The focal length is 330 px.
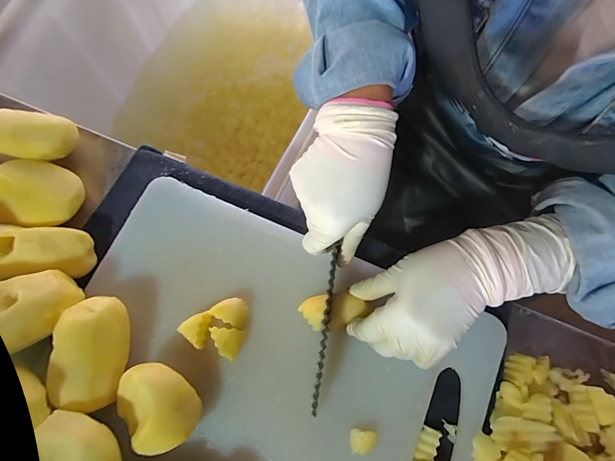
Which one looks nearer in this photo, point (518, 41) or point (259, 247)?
point (518, 41)

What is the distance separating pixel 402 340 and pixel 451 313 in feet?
0.136

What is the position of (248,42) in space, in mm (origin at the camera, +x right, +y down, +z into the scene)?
(-184, -581, 1018)

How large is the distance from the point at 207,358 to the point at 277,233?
0.450ft

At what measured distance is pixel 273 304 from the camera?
0.322m

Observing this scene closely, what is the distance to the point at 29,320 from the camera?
268 millimetres

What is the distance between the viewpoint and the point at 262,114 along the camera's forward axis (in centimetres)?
96.9

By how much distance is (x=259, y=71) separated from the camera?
986 millimetres

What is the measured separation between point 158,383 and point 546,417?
32.8 centimetres

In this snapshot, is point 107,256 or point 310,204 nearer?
point 310,204

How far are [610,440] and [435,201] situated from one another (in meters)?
0.264

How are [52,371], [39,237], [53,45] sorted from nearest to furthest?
[52,371], [39,237], [53,45]

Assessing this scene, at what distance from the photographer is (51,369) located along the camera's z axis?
0.859ft

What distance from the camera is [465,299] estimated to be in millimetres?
238

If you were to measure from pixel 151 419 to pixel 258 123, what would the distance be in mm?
852

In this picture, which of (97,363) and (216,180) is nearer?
(97,363)

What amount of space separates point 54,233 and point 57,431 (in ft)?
0.582

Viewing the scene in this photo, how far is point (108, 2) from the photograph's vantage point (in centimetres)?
81.0

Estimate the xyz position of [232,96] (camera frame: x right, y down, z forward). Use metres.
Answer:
(-0.222, -0.397, 0.975)

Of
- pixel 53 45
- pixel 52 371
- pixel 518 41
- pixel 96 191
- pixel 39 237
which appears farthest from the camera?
pixel 53 45

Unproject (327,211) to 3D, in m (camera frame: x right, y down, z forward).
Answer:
(0.016, -0.015, 0.261)

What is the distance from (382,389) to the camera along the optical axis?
0.969 feet

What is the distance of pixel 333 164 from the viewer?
0.258 m
